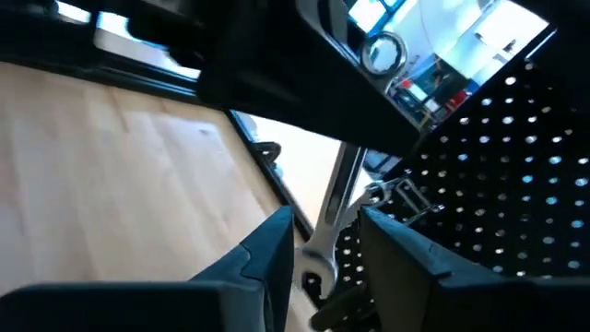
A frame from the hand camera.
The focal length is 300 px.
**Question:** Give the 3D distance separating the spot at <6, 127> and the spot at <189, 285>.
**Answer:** 42.7 cm

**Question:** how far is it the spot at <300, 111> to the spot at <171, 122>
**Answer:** 47.4 cm

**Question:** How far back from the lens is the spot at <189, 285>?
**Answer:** 3.6 cm

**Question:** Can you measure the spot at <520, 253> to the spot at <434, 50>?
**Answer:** 349.5 cm

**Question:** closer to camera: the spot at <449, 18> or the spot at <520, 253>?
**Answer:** The spot at <520, 253>

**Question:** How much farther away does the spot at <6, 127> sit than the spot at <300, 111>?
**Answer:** 21.5 cm

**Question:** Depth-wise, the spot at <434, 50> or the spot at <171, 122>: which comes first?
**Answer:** The spot at <171, 122>

